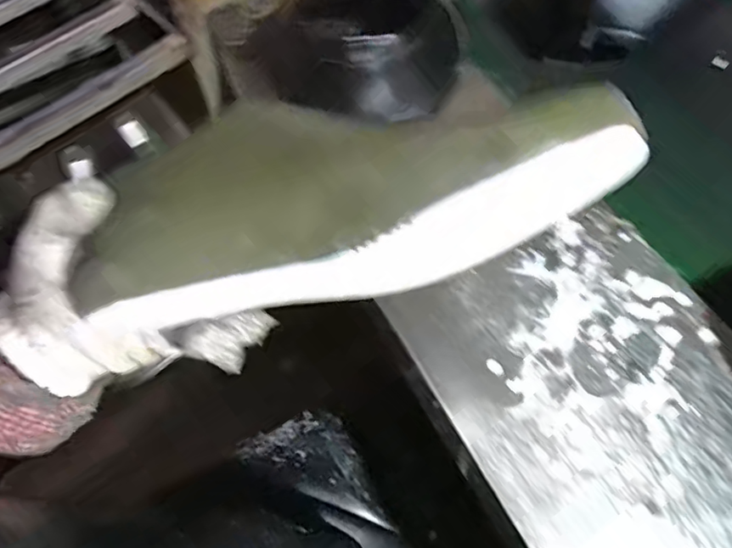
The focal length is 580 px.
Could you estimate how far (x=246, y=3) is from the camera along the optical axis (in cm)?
66.0

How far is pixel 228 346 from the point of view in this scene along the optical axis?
0.987 ft

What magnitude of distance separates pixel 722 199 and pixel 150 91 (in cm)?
67.1

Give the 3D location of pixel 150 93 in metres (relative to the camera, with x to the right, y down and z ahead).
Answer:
(-0.230, -0.192, 0.616)

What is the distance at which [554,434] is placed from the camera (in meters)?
0.391

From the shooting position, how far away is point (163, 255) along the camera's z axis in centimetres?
27.1

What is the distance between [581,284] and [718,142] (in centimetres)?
37.6

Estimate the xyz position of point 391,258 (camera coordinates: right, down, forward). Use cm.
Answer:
(1.2, -0.7, 26.7)

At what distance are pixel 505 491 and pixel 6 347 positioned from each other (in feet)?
1.028

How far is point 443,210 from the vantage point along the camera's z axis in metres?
0.237

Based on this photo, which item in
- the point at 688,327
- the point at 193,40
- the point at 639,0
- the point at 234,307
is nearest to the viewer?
the point at 234,307

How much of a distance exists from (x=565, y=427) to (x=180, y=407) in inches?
17.45

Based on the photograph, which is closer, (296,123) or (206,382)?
(296,123)

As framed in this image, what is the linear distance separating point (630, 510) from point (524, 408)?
0.287 feet

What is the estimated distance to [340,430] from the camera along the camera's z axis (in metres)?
0.614

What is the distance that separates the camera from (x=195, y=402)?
666 millimetres

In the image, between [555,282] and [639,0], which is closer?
[555,282]

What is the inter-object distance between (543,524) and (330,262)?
23.2 cm

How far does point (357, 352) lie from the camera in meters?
0.698

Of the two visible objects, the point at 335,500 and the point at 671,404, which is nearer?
the point at 671,404

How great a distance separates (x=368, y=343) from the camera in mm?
699

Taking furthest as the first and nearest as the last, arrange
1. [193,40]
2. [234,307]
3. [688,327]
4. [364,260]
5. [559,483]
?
[193,40]
[688,327]
[559,483]
[234,307]
[364,260]

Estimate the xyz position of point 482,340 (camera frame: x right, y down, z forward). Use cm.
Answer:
(8.6, 4.9, 42.3)
